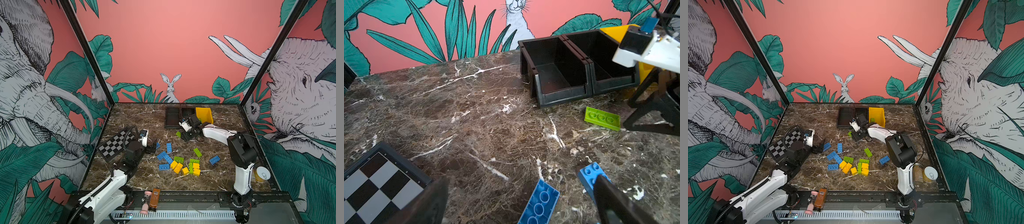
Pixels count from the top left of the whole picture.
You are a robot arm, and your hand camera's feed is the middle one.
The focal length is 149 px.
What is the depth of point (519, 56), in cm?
48.9
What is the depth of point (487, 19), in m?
0.472
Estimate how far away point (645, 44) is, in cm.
19.6
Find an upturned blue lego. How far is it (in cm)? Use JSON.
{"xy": [537, 209], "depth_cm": 19.7}
